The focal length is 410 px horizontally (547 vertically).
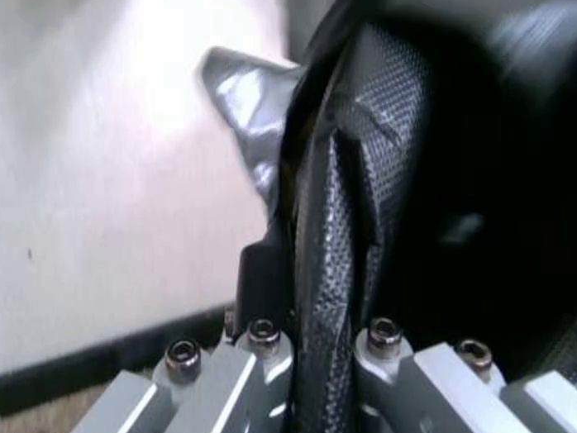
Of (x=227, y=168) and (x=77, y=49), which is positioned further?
(x=227, y=168)

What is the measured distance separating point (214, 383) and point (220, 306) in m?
0.438

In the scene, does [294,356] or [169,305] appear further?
[169,305]

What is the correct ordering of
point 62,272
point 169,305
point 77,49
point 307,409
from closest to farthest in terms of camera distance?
point 307,409 < point 77,49 < point 62,272 < point 169,305

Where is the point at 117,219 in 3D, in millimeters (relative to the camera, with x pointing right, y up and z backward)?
(-170, -2, -390)

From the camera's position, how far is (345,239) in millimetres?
110

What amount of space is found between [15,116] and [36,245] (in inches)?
3.96

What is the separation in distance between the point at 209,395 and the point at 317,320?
35 mm

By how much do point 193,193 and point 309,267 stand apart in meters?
0.325

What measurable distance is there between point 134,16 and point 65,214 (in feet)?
0.506

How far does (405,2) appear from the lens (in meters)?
0.125

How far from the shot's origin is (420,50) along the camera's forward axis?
129 millimetres

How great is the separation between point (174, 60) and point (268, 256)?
262 mm

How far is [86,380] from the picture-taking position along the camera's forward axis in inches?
17.89

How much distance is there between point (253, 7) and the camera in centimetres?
34.9

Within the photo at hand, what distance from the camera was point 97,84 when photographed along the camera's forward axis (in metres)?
0.327

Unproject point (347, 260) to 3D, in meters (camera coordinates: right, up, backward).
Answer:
(0.016, -0.009, -0.109)

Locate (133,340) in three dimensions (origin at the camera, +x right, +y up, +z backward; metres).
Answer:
(-0.186, -0.112, -0.469)

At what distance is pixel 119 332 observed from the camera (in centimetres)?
45.5

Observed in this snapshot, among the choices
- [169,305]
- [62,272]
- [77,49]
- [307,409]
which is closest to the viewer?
[307,409]

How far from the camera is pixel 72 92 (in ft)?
1.050

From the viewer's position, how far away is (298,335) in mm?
107
